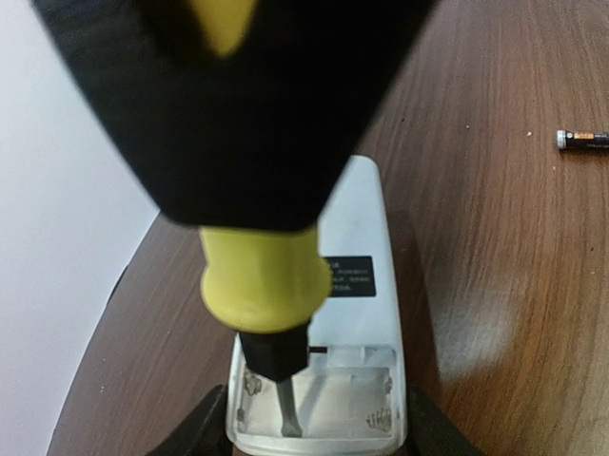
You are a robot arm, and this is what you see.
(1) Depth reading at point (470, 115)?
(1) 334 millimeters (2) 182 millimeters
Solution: (2)
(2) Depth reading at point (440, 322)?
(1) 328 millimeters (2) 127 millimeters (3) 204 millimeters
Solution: (2)
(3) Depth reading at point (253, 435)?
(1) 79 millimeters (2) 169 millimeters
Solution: (1)
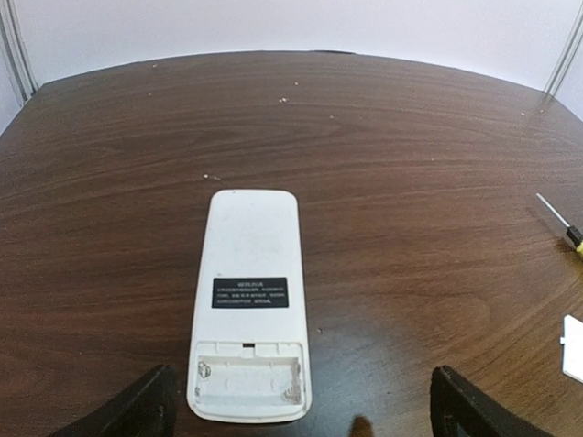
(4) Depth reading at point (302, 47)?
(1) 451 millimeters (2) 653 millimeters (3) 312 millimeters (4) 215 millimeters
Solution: (1)
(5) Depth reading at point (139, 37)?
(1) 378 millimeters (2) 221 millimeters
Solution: (1)
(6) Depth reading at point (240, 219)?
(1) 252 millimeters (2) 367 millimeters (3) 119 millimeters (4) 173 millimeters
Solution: (4)
